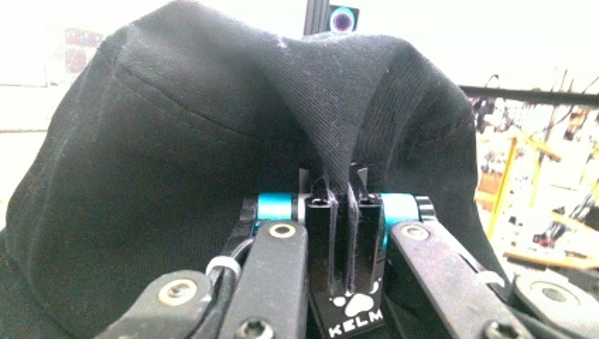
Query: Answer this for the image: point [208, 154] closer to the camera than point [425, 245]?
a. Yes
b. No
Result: b.
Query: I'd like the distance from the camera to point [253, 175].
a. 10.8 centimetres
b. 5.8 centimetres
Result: a.
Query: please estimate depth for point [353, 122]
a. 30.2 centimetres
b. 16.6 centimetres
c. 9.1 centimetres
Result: c.
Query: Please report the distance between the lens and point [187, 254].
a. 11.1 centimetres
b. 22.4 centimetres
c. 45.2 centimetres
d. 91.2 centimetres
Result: a.
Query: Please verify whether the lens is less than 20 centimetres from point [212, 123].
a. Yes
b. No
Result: a.
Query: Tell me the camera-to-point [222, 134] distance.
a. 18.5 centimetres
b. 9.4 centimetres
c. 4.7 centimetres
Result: b.
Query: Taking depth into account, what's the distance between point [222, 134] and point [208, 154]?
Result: 0.8 centimetres
